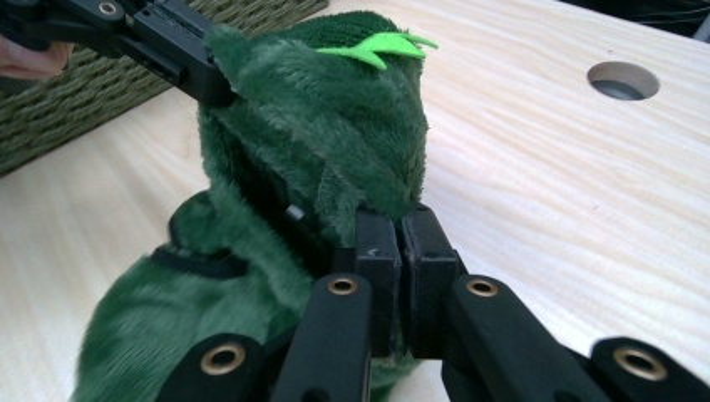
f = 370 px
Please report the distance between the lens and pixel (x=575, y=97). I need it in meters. 0.277 m from the camera.
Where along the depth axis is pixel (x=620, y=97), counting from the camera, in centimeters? Its depth is about 28.7 cm.
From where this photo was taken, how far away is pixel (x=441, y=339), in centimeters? Estimated at 7.6 cm.
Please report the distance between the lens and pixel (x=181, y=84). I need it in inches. It's about 5.7 in away.
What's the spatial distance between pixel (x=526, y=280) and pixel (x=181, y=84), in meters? The distance is about 0.194 m.
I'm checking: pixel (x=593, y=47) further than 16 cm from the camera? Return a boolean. true
